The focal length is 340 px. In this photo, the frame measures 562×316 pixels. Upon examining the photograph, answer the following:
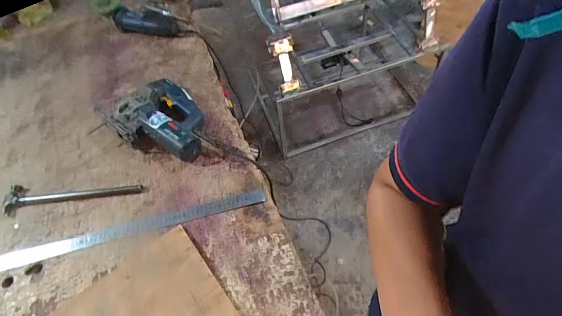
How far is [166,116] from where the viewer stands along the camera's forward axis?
81.6 centimetres

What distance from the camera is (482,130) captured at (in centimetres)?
21.8

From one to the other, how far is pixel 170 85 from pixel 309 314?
641 mm

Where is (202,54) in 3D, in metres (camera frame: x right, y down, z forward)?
(-0.231, -0.304, 1.024)

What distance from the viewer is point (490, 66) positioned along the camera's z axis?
20.5 centimetres

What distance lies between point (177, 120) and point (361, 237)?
0.919m

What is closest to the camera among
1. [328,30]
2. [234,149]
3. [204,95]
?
[234,149]

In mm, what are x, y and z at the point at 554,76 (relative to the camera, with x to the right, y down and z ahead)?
(144, -43, 175)

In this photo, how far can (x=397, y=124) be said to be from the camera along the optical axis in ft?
5.242

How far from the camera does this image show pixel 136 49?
3.468ft

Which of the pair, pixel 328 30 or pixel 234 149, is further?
pixel 328 30

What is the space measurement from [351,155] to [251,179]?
0.883 metres

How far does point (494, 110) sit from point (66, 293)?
2.463 feet

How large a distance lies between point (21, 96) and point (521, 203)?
1.149 m

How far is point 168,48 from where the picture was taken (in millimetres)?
1051

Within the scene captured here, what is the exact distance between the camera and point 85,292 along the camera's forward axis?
642 millimetres

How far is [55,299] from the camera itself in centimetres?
65.1

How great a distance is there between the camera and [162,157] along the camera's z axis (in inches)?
32.19

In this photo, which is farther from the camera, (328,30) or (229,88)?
(328,30)

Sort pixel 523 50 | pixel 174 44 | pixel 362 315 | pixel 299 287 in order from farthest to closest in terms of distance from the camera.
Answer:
pixel 362 315 → pixel 174 44 → pixel 299 287 → pixel 523 50

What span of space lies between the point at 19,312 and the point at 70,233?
0.157 metres

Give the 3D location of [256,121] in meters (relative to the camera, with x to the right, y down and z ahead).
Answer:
(-0.141, -0.211, 1.999)

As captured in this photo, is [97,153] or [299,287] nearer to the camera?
[299,287]
